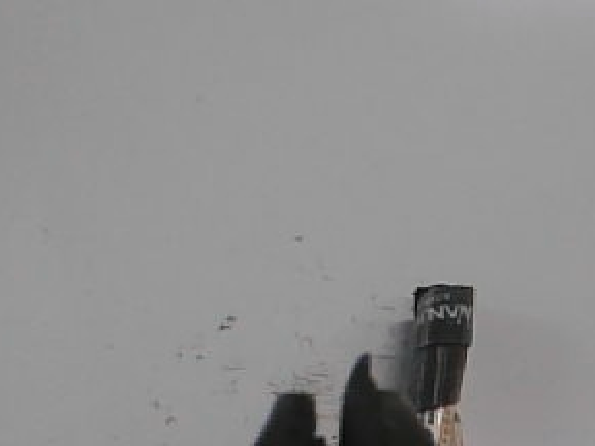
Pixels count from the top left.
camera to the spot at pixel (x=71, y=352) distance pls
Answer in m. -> 0.367
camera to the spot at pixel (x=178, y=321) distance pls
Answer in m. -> 0.370
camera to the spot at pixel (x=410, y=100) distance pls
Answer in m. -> 0.394
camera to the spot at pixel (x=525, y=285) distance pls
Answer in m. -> 0.371
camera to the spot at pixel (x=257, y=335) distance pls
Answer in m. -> 0.368
